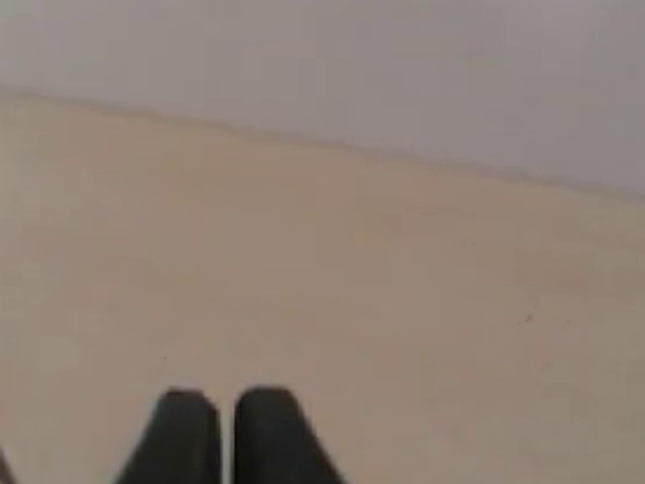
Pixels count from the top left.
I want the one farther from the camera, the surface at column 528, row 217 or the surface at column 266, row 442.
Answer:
The surface at column 528, row 217 is farther.
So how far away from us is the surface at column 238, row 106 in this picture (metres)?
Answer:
The depth is 0.906 meters.
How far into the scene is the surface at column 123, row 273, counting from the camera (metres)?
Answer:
About 0.730 meters.
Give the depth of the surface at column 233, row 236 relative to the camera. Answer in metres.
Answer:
0.751 meters from the camera.
